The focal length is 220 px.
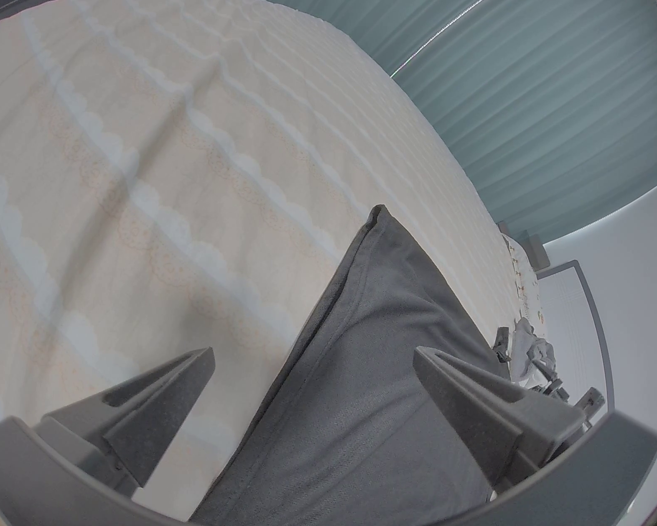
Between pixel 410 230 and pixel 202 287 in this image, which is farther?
pixel 410 230

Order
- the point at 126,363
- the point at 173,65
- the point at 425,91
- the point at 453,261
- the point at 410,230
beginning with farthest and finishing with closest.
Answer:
the point at 425,91, the point at 453,261, the point at 410,230, the point at 173,65, the point at 126,363

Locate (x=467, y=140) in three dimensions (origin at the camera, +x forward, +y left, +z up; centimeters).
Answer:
(116.7, -93.2, 78.0)

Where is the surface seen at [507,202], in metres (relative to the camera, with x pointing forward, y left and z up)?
(1.332, -1.348, 0.420)

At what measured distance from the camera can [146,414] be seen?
4.3 centimetres

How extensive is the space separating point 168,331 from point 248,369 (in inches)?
1.93

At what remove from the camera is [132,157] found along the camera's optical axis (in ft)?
0.309

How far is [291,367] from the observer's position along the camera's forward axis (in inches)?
5.05

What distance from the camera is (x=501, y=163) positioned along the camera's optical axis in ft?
3.831

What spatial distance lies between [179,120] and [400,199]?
0.292 meters

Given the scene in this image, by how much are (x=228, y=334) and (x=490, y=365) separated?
17.61 inches

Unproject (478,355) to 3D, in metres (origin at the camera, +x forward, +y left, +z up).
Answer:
(0.319, -0.256, -0.160)

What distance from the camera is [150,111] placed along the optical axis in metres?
0.106

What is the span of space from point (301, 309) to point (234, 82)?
9.32 inches

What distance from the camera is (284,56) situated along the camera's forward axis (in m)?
0.264

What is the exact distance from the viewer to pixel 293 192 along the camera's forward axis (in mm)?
178

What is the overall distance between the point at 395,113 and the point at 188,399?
2.358 ft

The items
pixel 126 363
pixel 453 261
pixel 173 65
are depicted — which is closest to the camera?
pixel 126 363

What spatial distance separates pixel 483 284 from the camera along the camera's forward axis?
48.7 centimetres

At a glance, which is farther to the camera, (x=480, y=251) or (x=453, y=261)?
(x=480, y=251)

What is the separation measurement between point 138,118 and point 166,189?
0.217 feet

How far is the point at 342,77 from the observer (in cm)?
38.6

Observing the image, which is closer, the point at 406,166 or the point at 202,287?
the point at 202,287
